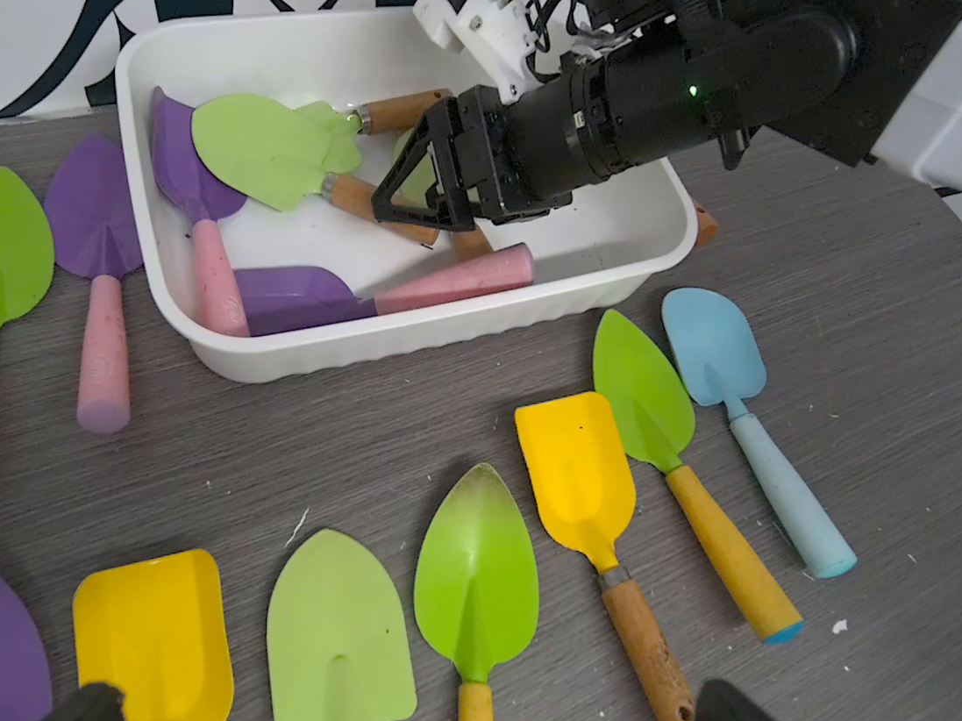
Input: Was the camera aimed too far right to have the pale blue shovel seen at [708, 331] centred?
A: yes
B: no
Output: B
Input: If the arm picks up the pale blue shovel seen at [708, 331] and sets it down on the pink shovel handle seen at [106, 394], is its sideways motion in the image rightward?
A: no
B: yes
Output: A
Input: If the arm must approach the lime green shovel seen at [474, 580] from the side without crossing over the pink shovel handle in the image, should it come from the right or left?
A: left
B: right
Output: B
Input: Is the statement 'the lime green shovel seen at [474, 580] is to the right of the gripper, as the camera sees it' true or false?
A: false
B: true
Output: B
